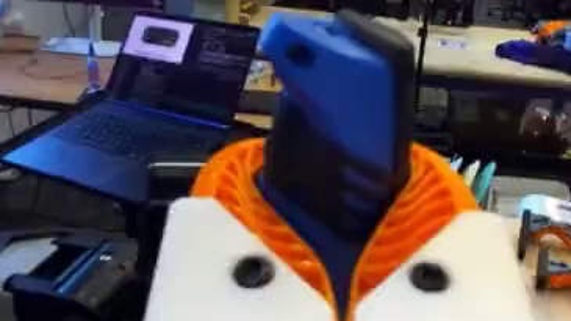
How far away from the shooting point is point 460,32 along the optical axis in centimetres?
284.4

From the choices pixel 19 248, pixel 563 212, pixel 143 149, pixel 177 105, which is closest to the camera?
pixel 19 248

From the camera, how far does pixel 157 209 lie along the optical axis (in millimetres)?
301

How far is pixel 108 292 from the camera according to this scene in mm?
365

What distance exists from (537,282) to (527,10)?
5.095m

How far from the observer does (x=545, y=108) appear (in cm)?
299.6

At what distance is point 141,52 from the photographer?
1.167 meters

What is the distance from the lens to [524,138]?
9.386ft

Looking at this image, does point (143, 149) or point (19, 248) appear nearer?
point (19, 248)

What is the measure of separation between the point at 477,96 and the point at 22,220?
215.4cm

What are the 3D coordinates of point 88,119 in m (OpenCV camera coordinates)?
(-0.369, -0.078, 1.109)

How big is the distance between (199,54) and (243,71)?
0.104m

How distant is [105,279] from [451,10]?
297.5 centimetres

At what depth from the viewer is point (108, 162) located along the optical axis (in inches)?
38.81

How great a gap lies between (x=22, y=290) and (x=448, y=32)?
2756 mm

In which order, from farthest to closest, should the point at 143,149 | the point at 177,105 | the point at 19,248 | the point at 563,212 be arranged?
the point at 177,105 > the point at 143,149 > the point at 563,212 > the point at 19,248

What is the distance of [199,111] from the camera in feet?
3.588

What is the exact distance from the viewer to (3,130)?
2.787 m

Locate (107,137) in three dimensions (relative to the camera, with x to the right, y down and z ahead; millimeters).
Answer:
(-318, -44, 1056)

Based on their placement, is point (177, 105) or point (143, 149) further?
point (177, 105)

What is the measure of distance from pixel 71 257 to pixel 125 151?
643 mm

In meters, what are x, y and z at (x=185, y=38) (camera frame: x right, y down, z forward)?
(-0.195, -0.240, 1.129)
